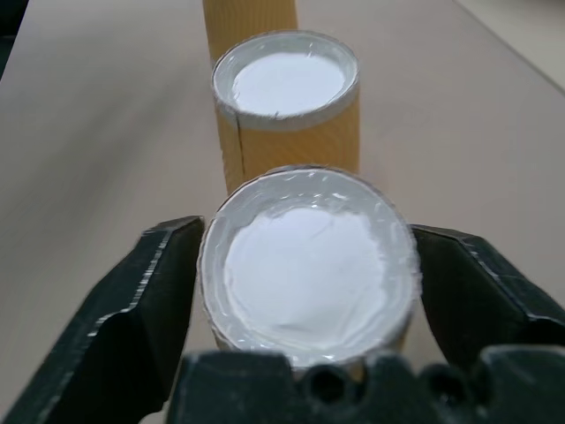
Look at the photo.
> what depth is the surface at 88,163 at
~221 mm
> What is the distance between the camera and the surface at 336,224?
~85 mm
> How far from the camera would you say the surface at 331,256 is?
~80 mm
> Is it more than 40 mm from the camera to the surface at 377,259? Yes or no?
yes
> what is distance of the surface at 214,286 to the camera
~76 mm
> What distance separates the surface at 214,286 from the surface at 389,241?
~40 mm
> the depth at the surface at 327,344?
~68 mm
